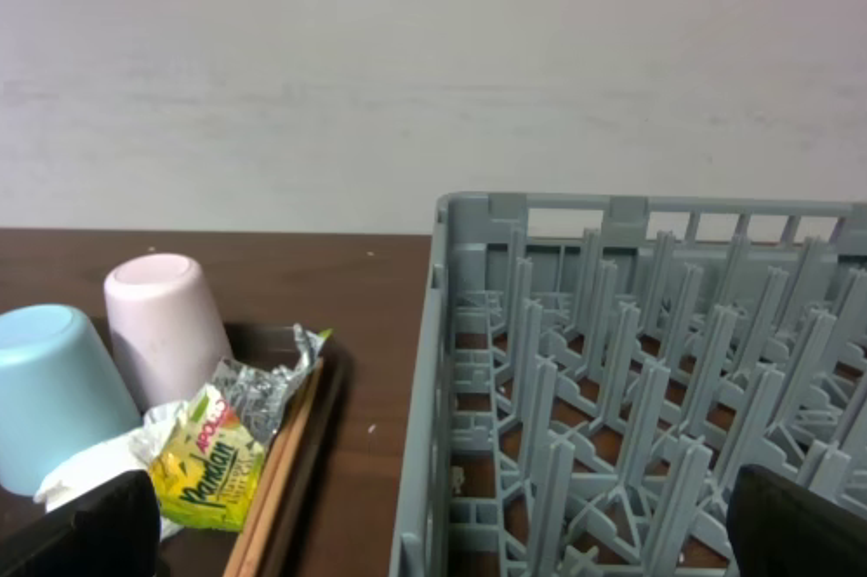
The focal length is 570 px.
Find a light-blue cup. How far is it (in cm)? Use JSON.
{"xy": [52, 400], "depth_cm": 28.0}
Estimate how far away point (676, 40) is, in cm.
51.8
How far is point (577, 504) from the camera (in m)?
0.284
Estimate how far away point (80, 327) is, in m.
0.292
